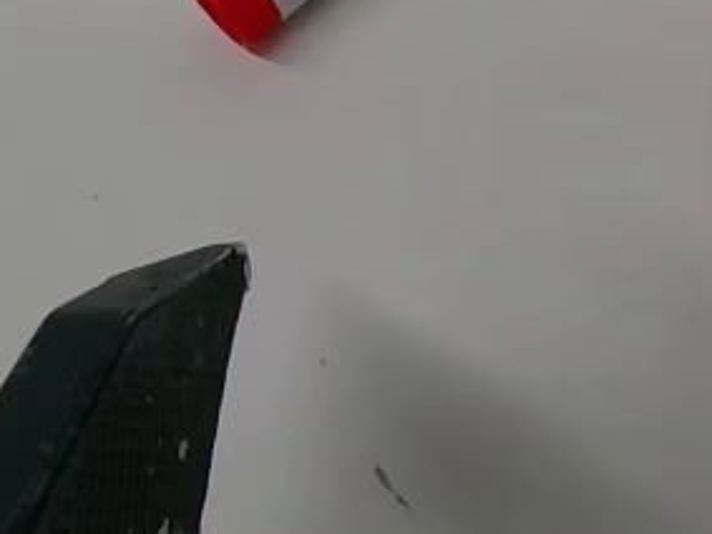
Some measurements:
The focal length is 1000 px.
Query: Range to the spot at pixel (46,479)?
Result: 6.5 cm
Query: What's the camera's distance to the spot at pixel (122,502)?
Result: 7.4 cm
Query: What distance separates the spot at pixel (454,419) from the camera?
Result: 12.9 cm
